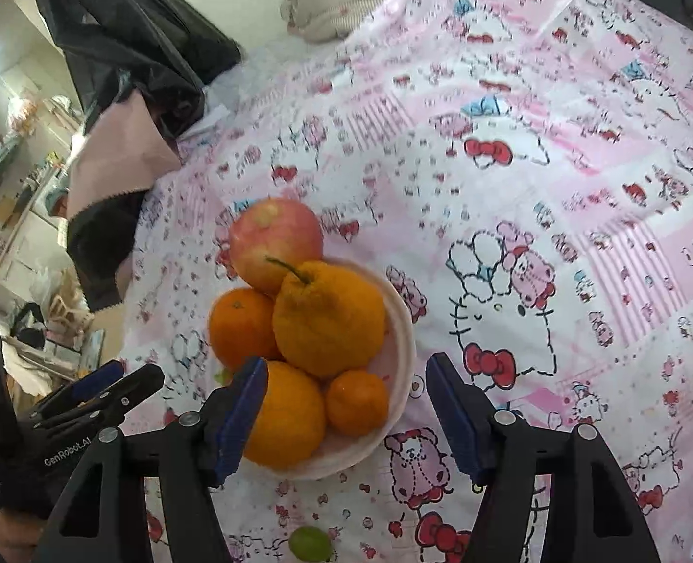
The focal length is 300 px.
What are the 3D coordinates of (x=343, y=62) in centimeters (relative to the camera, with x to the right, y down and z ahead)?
(-0.7, -47.8, 53.3)

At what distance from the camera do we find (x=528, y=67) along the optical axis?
1.041 feet

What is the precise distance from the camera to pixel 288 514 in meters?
0.196

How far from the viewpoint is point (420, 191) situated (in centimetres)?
29.6

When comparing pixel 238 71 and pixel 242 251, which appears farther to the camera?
pixel 238 71

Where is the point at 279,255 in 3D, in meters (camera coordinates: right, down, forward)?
(-0.050, -0.019, 0.220)

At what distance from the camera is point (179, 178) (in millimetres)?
490

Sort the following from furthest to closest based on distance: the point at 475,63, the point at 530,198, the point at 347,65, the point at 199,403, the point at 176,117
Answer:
1. the point at 176,117
2. the point at 347,65
3. the point at 475,63
4. the point at 199,403
5. the point at 530,198

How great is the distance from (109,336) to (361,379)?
1.733 m

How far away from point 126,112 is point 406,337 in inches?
29.48

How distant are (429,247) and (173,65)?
0.756m

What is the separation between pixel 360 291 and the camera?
206 mm

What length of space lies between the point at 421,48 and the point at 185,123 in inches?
22.61

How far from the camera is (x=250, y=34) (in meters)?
1.039

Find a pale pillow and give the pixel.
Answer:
[339, 1]

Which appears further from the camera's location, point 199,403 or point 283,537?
point 199,403

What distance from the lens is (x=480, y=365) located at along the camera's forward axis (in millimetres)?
206

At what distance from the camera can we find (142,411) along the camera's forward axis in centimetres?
29.9
